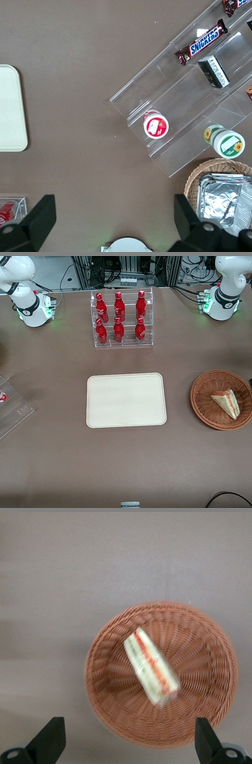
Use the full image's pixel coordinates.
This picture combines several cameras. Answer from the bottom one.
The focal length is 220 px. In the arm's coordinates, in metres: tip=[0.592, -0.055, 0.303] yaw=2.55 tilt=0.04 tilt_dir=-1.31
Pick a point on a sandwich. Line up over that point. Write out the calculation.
Sandwich: at (150, 665)
Going straight down, the gripper lands at: (144, 661)
Error right in the picture ≈ 0.011 m
Error up in the picture ≈ -0.005 m
Picture right, in the arm's axes = (cos(yaw), sin(yaw)) = (cos(2.55), sin(2.55)) = (-0.830, 0.558)
Picture up, in the arm's axes = (-sin(yaw), cos(yaw)) = (-0.558, -0.830)
Move = error right × picture right + error up × picture up = 0.011 × (-0.830, 0.558) + (-0.005) × (-0.558, -0.830) = (-0.006, 0.010) m
New position = tip + move = (0.592, -0.055) + (-0.006, 0.010) = (0.586, -0.045) m
Length of the move = √((-0.006)² + 0.010²) = 0.012 m
Lined up to begin with (within 0.02 m)? 0.012 < 0.02, so yes
